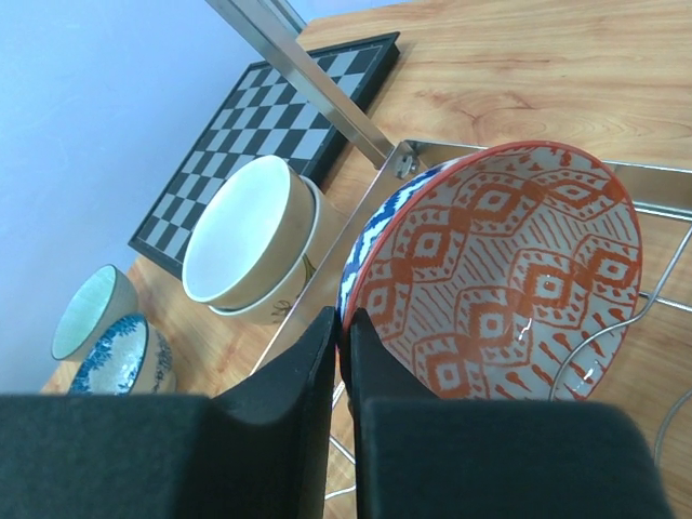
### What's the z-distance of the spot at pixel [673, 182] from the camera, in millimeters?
Approx. 163 millimeters

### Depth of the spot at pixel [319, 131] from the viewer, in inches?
Approx. 17.9 inches

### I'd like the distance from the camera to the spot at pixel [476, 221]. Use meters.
Approx. 0.173 meters

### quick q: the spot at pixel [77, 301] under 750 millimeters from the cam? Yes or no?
Yes

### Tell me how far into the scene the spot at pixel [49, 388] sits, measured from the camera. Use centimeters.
Approx. 62.0 centimeters

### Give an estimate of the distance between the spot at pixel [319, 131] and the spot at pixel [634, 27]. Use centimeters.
Approx. 27.0 centimeters

